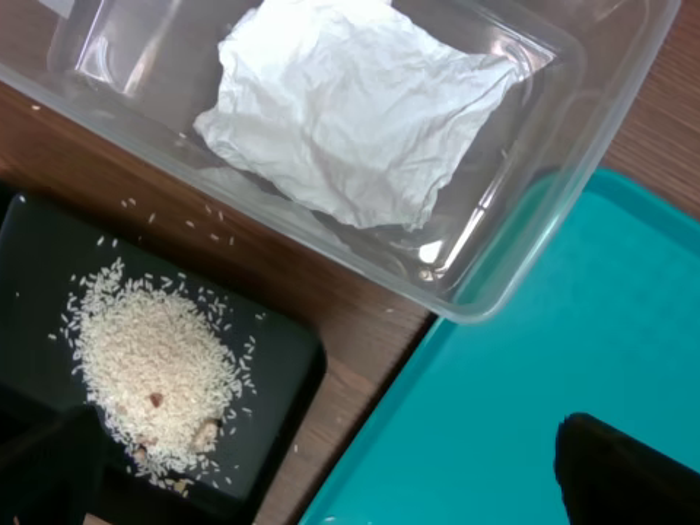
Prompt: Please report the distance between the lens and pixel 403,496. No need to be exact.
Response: Looks like 14 inches.

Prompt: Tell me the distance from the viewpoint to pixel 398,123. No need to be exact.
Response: The depth is 10 inches.

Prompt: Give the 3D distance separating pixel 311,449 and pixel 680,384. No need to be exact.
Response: Approximately 10 inches.

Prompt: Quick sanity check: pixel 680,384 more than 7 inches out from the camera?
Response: Yep.

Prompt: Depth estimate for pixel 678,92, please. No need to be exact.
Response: That's 12 inches.

